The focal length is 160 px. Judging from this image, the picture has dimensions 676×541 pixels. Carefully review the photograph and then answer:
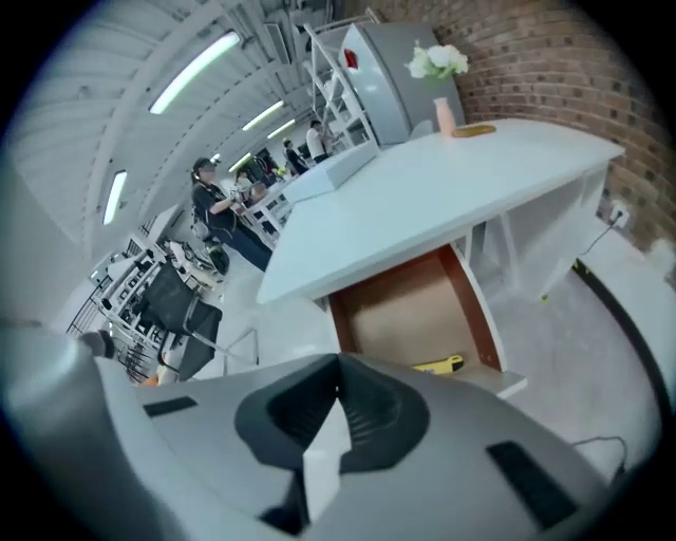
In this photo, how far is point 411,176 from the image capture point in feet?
0.865

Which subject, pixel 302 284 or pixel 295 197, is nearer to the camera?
pixel 302 284

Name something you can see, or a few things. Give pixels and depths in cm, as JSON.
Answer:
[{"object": "open drawer", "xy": [406, 301], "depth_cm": 36.5}]

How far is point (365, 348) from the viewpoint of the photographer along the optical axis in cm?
35.9

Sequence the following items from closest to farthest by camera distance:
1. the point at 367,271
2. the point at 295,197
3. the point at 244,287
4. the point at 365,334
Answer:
the point at 367,271 < the point at 365,334 < the point at 295,197 < the point at 244,287

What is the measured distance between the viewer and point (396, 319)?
35.8cm

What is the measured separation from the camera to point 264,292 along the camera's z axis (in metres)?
0.225

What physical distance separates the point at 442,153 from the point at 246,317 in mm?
2053

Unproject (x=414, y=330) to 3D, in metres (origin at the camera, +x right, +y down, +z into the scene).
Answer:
(0.173, 0.130, 0.336)

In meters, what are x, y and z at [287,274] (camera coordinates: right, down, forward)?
(-0.075, 0.001, 0.228)

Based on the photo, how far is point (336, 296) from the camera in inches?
15.59

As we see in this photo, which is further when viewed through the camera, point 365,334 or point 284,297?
point 365,334

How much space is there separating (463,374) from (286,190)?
28.75 inches

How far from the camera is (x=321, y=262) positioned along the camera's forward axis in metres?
0.205

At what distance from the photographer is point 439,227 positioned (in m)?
0.146

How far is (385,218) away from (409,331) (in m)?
0.266

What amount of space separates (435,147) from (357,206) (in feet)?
1.128

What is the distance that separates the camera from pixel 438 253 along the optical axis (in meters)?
0.360
